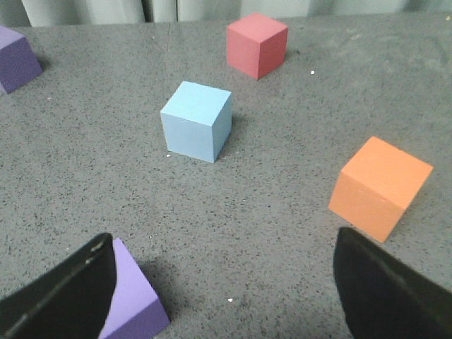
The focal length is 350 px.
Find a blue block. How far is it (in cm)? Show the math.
Pixel: (196, 116)
Endpoints: (186, 154), (205, 86)
Apparent size = √((205 - 186)² + (154 - 86)²) = 71 px
Real size ≈ 8.1 cm
Distance = focal length · real size / apparent size = 350 · 8.1 / 71 = 39.9 cm
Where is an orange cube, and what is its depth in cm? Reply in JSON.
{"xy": [382, 179], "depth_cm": 30.7}
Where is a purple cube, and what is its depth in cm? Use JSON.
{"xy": [19, 65], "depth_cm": 47.8}
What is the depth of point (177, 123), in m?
0.371
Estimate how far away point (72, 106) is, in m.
0.464
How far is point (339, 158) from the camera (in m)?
0.402
